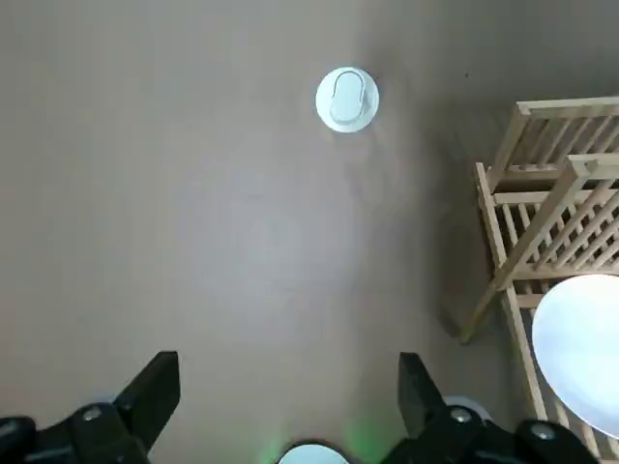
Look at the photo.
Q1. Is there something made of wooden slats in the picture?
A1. Yes, there is.

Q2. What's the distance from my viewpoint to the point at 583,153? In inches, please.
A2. 20.2 inches

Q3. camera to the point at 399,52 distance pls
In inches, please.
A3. 21.6 inches

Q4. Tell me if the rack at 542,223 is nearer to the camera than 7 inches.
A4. Nope

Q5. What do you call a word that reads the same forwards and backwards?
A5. A palindrome.

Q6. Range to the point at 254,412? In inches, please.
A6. 28.1 inches

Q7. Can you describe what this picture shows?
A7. A view down onto a plain greyish surface with a small round white object, a wooden slatted rack with a white dish-like object at the right, and dark gripper parts along the bottom.

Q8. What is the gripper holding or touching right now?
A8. Nothing that can be seen.

